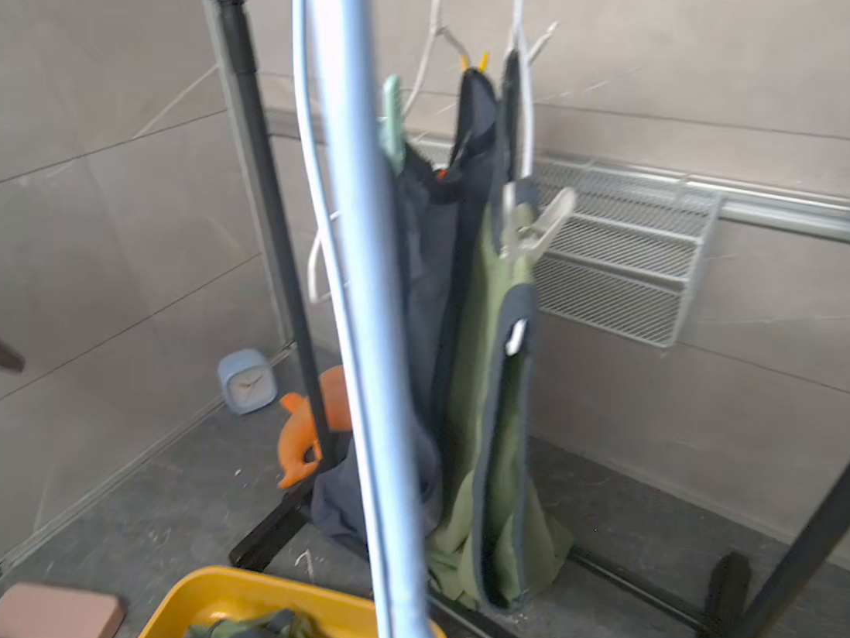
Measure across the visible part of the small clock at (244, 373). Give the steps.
True span ≈ 10.7 cm
Edges: (237, 350), (256, 410)
Span in pixels = √((256 - 237)² + (410 - 350)²) = 63 px
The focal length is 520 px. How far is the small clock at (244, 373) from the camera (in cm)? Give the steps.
Depth = focal length × true span / span in pixels = 520 × 10.7 / 63 = 88.3 cm
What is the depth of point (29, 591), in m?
0.677
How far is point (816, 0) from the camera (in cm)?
46.2
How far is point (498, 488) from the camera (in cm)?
37.5
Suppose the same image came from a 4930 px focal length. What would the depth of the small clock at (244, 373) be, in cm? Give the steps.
Depth = focal length × true span / span in pixels = 4930 × 10.7 / 63 = 837.3 cm
